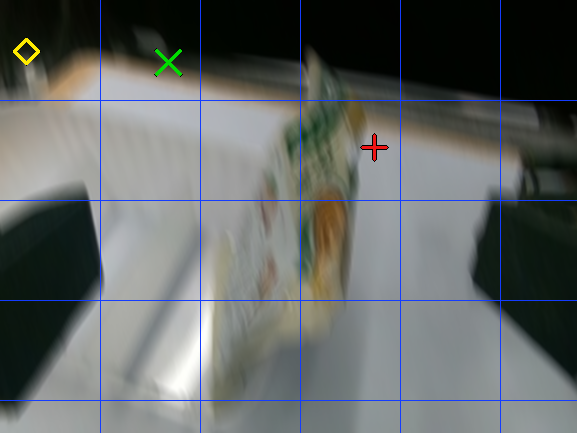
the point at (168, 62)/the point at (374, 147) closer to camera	The point at (374, 147)
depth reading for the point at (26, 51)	1.62 meters
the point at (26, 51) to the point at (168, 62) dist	0.63 meters
